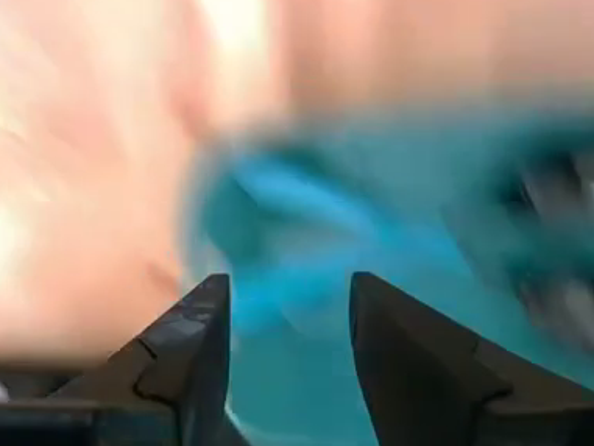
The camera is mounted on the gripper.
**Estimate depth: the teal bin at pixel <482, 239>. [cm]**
~27.3 centimetres

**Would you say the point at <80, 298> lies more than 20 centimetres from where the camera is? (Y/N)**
Y

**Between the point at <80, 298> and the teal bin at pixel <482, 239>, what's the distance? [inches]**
~9.5 inches

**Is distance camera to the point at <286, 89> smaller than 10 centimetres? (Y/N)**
N

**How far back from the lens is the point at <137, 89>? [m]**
~0.257 metres

